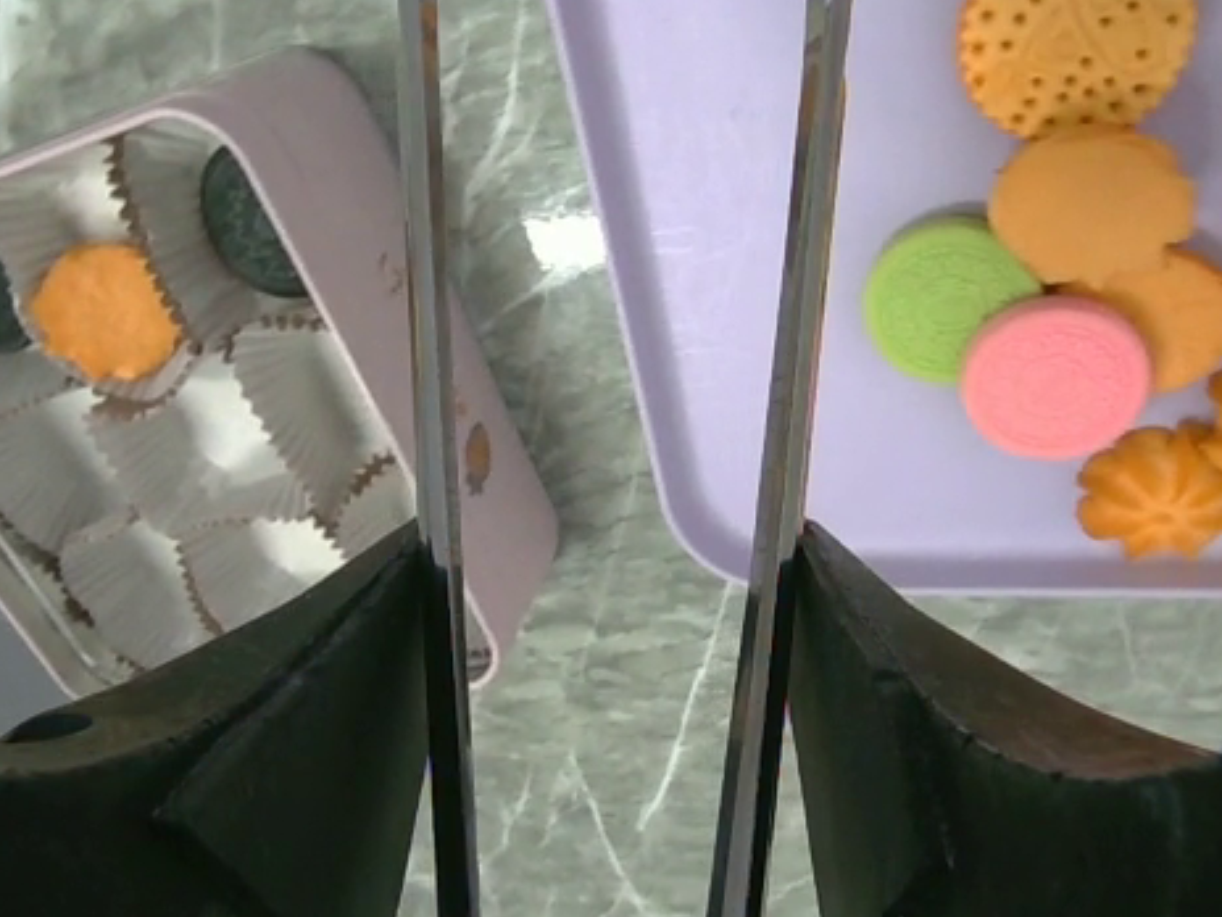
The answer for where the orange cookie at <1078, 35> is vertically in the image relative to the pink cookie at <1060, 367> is up.
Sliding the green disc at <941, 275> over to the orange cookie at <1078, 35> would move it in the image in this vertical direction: up.
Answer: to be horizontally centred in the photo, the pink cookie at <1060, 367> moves left.
